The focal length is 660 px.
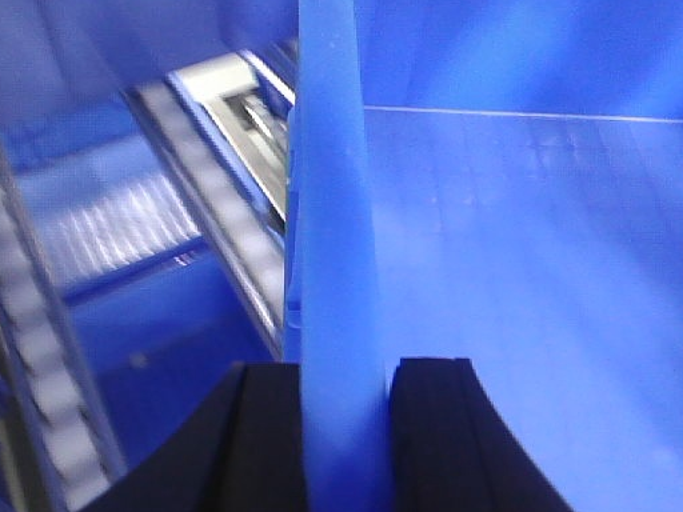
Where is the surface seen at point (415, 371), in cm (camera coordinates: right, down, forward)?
(1.1, 1.8, 10.2)

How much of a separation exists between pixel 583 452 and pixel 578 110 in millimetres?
190

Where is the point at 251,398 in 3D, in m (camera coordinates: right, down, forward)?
(-0.014, 0.022, 0.102)

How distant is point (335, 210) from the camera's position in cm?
11.9

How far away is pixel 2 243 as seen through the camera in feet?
1.66

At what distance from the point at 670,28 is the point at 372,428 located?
1.014 ft

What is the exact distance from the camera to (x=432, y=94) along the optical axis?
0.36m

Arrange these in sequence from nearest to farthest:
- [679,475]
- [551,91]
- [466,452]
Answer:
[466,452] → [679,475] → [551,91]

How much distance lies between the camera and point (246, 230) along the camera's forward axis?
0.51 metres

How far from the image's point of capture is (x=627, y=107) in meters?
0.37

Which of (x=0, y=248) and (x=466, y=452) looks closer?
(x=466, y=452)

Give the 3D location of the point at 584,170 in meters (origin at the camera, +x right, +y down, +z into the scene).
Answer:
(0.129, -0.046, 0.350)

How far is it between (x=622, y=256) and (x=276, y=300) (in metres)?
0.23

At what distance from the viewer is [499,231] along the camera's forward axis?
325 millimetres

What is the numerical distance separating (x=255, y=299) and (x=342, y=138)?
34.0 centimetres

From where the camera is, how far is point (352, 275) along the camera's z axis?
0.11m

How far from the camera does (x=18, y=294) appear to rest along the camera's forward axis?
1.547 feet

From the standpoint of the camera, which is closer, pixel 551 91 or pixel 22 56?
pixel 551 91

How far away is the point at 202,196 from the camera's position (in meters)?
0.54

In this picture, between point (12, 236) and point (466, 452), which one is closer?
point (466, 452)

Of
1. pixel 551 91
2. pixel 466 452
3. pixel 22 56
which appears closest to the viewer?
pixel 466 452

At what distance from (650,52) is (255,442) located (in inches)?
12.87

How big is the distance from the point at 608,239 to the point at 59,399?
33.9 centimetres
